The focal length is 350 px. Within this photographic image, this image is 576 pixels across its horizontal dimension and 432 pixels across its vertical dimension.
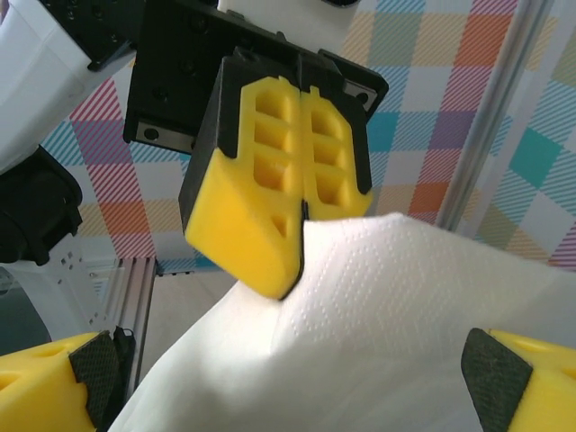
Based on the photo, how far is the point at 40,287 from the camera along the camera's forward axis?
377mm

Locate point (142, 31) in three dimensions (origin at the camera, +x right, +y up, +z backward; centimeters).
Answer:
(-4.6, 6.1, -11.5)

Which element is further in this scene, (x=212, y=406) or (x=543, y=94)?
(x=543, y=94)

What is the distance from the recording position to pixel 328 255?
0.283ft

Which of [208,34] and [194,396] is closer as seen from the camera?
[194,396]

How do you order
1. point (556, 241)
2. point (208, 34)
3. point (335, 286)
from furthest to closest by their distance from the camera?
1. point (556, 241)
2. point (208, 34)
3. point (335, 286)

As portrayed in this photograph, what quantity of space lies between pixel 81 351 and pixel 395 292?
2.94 inches

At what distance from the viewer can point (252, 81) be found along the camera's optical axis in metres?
0.10

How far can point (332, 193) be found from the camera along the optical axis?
0.11m

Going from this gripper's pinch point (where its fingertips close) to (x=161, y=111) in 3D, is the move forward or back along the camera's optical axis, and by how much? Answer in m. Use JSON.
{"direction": "forward", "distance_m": 0.047}

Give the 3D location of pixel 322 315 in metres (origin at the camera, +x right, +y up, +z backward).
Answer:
(0.009, -0.024, -0.086)

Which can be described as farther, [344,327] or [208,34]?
[208,34]

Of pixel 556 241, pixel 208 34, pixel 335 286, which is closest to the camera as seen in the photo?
pixel 335 286

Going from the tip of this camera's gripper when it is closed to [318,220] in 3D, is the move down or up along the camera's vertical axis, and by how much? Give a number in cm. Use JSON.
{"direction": "up", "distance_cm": 3.4}

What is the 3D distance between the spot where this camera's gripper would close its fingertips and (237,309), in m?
0.02

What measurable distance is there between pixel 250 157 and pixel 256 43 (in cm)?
5.2

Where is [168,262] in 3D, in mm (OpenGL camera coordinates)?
(-273, -107, -837)

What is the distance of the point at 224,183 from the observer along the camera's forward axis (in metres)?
0.09

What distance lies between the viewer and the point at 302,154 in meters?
0.10

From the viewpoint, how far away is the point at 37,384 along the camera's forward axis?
6.7 centimetres

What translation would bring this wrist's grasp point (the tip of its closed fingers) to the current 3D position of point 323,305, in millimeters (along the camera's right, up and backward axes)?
(8, 14, 7)

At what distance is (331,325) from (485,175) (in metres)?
0.82

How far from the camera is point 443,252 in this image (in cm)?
8.8

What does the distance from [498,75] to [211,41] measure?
2.435ft

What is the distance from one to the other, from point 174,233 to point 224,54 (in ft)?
2.32

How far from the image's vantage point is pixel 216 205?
92 mm

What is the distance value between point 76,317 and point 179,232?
0.38 m
